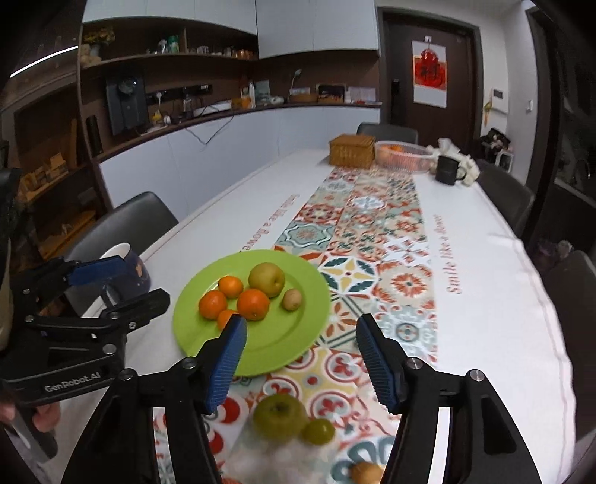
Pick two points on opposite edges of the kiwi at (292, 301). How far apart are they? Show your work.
Physical size ≈ 3.1 cm
Edge pixels: (289, 311), (296, 288)
Apparent size = sqrt((296 - 289)^2 + (311 - 288)^2) = 24 px
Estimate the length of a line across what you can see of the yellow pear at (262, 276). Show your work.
Physical size ≈ 5.1 cm
Edge pixels: (250, 270), (284, 287)
Apparent size = sqrt((284 - 250)^2 + (287 - 270)^2) = 38 px
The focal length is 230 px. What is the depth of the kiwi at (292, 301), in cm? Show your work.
Depth = focal length * physical size / apparent size = 230 * 3.1 / 24 = 29.7 cm
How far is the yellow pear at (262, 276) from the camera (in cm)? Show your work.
Depth = focal length * physical size / apparent size = 230 * 5.1 / 38 = 30.9 cm
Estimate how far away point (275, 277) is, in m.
0.301
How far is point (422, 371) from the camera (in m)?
0.073
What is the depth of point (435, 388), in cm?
6.3
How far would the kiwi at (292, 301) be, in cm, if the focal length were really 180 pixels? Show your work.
Depth = focal length * physical size / apparent size = 180 * 3.1 / 24 = 23.2 cm
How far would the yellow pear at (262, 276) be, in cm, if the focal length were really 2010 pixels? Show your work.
Depth = focal length * physical size / apparent size = 2010 * 5.1 / 38 = 269.8 cm
